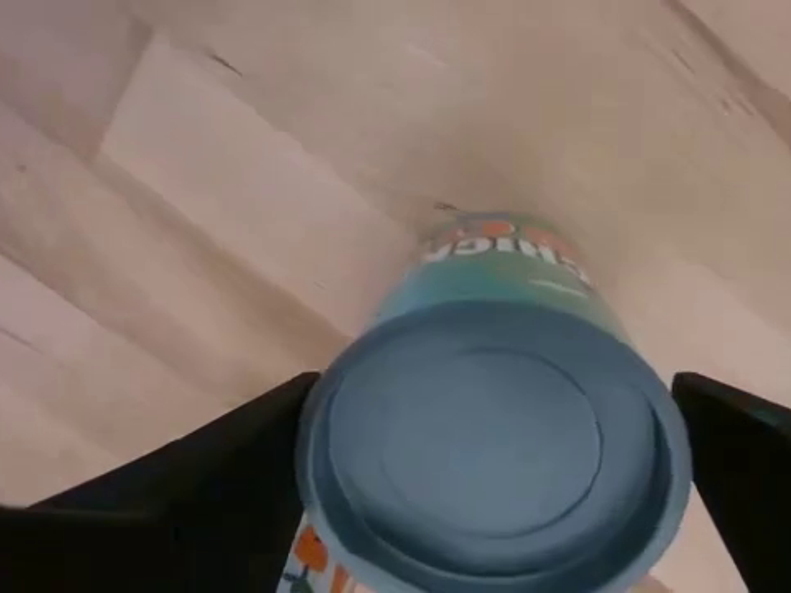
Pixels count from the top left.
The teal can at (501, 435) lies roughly 19 millimetres from the fingertips.
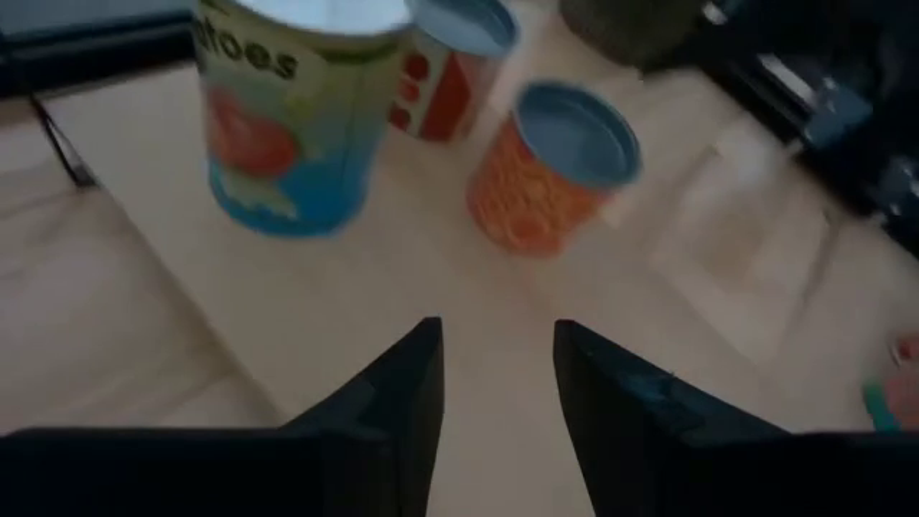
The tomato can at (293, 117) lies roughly 93 millimetres from the fingertips.
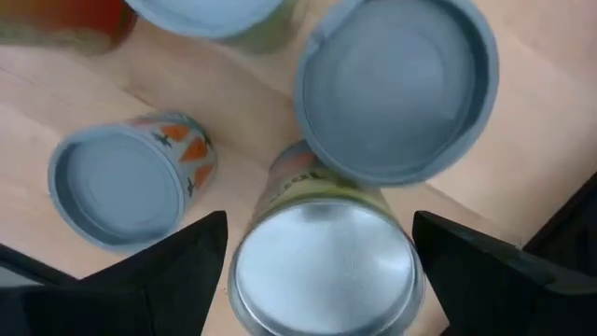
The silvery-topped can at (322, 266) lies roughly 20 millimetres from the fingertips.
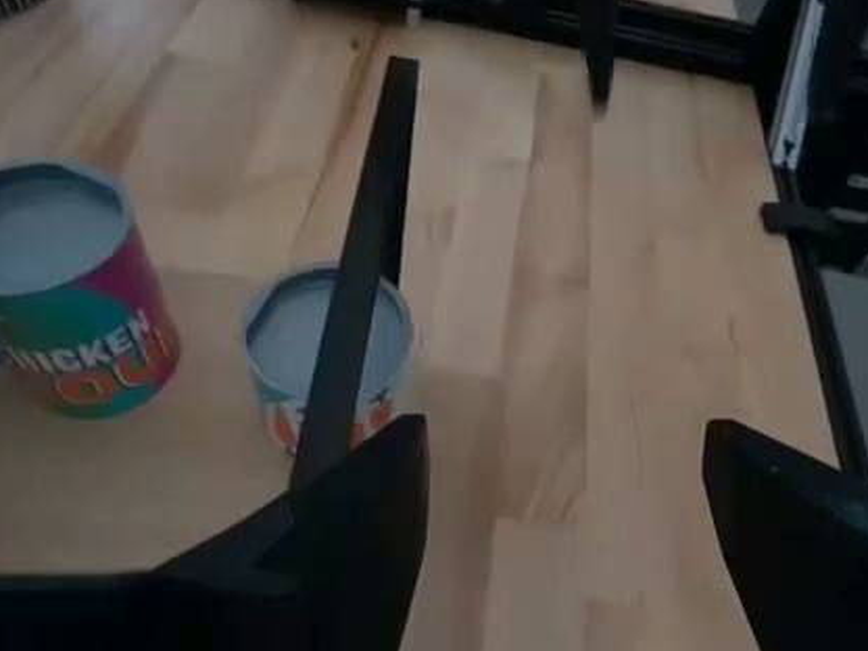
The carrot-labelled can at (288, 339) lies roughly 185 millimetres from the fingertips.
